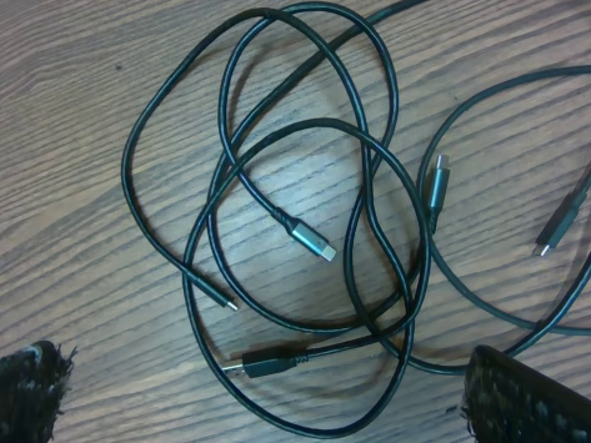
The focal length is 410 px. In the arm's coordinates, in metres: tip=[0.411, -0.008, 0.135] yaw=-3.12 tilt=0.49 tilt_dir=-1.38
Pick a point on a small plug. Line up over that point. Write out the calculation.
Small plug: at (565, 214)
Spot straight below the gripper: (294, 288)
Offset right in the picture ≈ 0.146 m
Offset up in the picture ≈ 0.044 m
Picture right, in the arm's axes = (cos(yaw), sin(yaw)) = (cos(-3.12), sin(-3.12)) = (-1.000, -0.022)
Picture up, in the arm's axes = (-sin(yaw), cos(yaw)) = (0.022, -1.000)
Move = offset right × picture right + offset up × picture up = 0.146 × (-1.000, -0.022) + 0.044 × (0.022, -1.000) = (-0.145, -0.047) m
New position = tip + move = (0.411, -0.008) + (-0.145, -0.047) = (0.266, -0.055) m
Length of the move = √((-0.145)² + (-0.047)²) = 0.152 m
Already lined up (within 0.02 m)? 0.152 ≥ 0.02, so no
